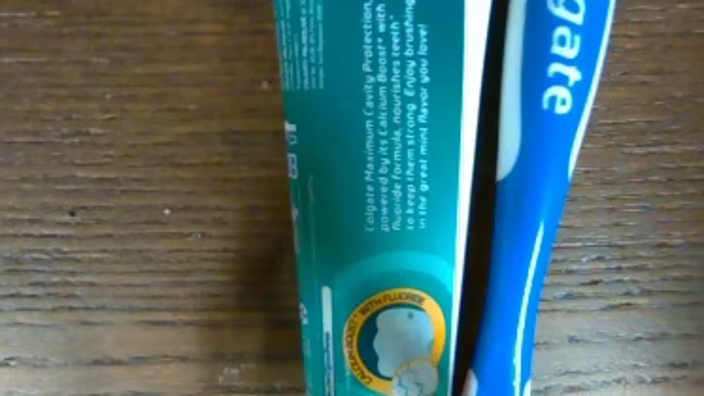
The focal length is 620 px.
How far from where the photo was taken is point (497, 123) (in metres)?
0.089

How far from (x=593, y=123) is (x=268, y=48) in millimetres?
51

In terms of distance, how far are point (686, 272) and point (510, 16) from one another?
5.4 cm

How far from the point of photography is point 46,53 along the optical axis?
0.301ft

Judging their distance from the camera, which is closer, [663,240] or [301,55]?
[301,55]

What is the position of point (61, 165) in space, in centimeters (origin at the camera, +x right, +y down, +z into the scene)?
(-4.7, -0.5, 9.6)

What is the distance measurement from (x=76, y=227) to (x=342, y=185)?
0.048 m

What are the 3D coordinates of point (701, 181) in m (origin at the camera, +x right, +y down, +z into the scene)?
(0.055, -0.002, 0.101)

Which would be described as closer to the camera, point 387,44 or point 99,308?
point 387,44

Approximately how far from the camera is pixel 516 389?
9.7 centimetres

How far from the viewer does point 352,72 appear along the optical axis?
0.079 metres

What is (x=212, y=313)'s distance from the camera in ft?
0.338

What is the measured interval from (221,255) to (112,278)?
0.063 feet

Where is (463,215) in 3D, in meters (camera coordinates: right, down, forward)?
(0.015, 0.002, 0.082)

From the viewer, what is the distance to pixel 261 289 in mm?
102

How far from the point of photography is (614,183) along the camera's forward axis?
0.101 meters

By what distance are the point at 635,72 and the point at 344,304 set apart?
5.7cm

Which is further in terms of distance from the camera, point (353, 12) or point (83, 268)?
point (83, 268)

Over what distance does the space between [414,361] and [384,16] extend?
0.151 feet

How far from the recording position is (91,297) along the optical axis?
0.101 m

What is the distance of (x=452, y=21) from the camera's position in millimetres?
79
